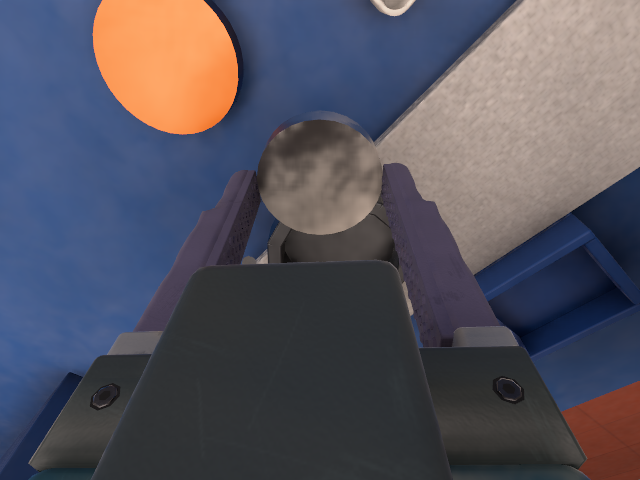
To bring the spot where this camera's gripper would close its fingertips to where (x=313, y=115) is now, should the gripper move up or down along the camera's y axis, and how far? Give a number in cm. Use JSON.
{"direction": "up", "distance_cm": 2.8}

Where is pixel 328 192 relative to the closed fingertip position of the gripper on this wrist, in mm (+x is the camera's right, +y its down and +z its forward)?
(4, 4, 2)

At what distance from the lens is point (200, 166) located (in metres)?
0.281

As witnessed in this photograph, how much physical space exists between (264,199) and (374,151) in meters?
0.058

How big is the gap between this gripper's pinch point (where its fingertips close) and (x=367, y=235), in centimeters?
14.2

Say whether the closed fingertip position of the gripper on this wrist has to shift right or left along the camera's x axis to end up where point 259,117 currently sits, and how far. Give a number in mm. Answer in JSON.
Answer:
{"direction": "left", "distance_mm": 45}

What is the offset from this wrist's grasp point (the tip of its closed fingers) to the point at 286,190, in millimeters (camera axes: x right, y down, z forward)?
(-16, 3, 2)

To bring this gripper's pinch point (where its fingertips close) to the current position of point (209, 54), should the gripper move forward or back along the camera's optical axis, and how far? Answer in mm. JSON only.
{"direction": "forward", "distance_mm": 51}

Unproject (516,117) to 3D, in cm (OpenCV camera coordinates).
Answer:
(13.7, -8.5, 24.1)

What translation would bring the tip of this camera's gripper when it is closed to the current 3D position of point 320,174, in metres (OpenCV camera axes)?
(0.000, -0.003, -0.003)

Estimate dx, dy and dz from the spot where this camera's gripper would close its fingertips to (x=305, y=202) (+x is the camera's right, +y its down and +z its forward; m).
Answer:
(-0.007, 0.009, 0.005)

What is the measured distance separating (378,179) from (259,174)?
56mm

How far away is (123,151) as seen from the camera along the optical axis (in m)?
0.274

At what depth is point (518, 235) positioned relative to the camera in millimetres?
298

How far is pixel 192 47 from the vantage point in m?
0.216

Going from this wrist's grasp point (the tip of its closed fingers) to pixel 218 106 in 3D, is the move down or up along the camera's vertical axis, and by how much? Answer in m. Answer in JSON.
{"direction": "up", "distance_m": 0.064}

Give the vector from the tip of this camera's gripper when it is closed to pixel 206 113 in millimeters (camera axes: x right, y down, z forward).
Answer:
(-78, -60, 72)

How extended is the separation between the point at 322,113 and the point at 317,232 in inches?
2.33

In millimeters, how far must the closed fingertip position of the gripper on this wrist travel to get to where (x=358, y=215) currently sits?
26

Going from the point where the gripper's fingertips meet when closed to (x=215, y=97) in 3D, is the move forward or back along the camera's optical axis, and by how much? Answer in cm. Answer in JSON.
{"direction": "forward", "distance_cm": 6.6}
